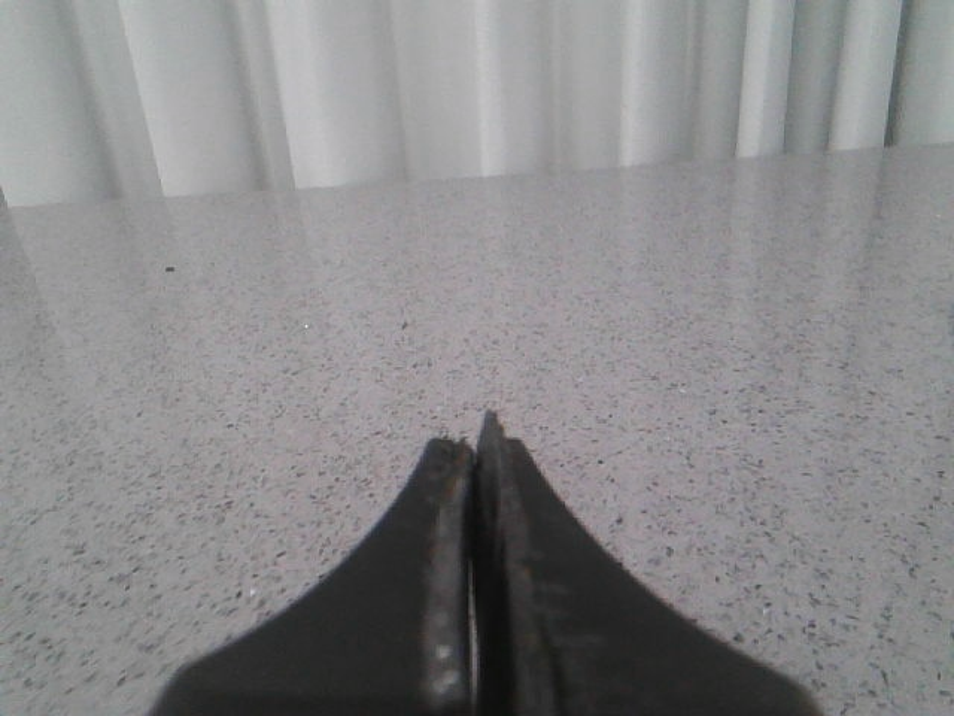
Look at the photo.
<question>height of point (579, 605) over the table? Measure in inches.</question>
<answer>4.4 in</answer>
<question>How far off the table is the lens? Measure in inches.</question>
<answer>6.6 in</answer>
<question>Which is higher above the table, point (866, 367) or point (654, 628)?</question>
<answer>point (654, 628)</answer>
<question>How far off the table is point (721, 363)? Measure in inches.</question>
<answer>0.0 in</answer>
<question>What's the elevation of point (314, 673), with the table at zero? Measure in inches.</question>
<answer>4.7 in</answer>
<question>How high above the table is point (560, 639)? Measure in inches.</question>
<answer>4.4 in</answer>
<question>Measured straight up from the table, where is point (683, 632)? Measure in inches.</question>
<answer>4.4 in</answer>
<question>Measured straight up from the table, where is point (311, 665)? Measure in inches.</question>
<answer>4.6 in</answer>
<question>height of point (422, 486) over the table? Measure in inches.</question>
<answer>4.1 in</answer>
